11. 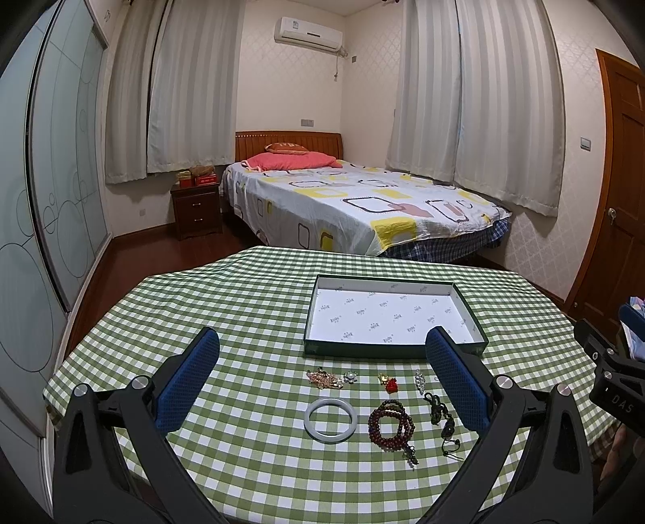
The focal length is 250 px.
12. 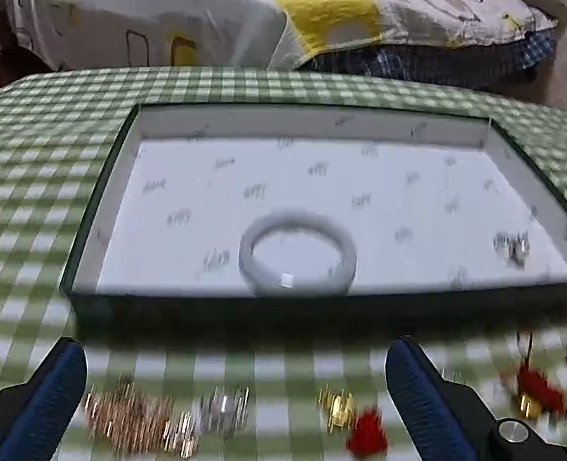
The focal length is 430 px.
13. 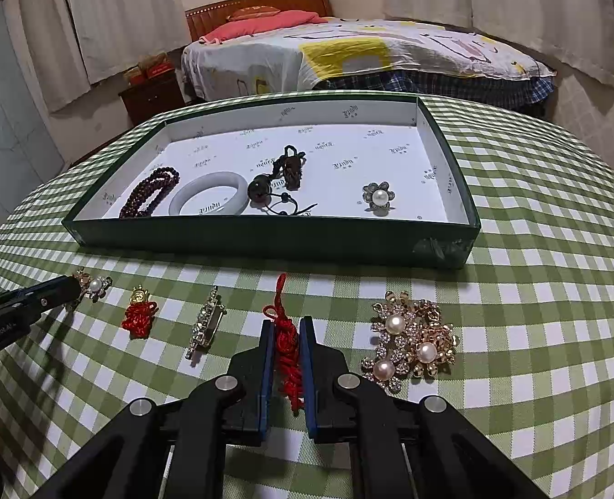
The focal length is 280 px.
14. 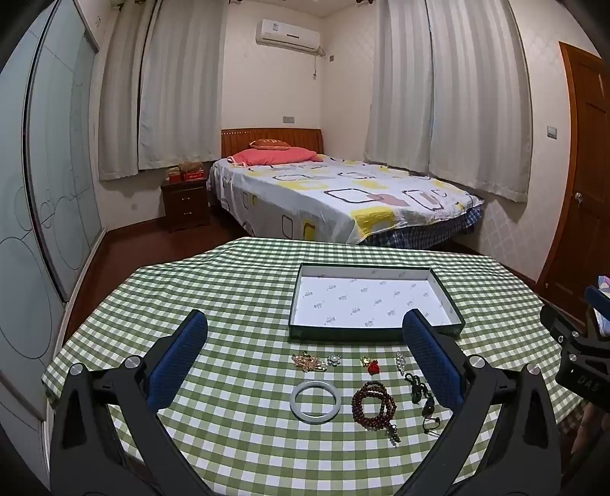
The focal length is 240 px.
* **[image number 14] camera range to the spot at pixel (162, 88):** 63.9in
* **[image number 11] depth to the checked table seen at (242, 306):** 19.6in
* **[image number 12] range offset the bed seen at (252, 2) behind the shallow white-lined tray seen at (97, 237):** 13.1in
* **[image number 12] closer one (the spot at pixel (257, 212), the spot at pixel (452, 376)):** The spot at pixel (452, 376)
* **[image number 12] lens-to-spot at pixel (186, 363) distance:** 7.9in
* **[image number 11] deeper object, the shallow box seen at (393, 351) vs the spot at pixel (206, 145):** The spot at pixel (206, 145)
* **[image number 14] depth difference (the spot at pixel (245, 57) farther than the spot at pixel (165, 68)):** 20.6in
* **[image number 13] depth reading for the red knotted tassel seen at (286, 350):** 4.7in
